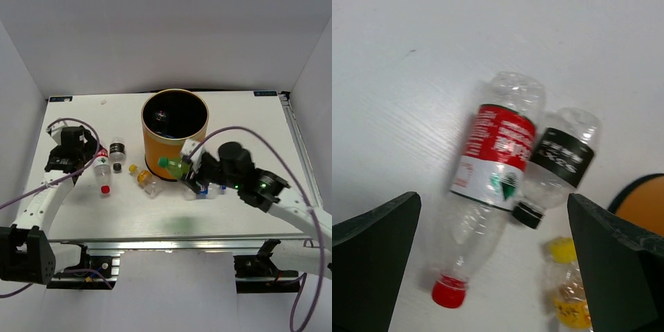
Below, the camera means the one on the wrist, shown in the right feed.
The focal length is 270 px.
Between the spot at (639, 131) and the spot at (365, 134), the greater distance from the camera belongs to the spot at (639, 131).
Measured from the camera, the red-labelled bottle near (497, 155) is 24.1cm away.
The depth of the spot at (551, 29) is 32.6cm.
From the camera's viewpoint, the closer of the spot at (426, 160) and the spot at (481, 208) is the spot at (481, 208).
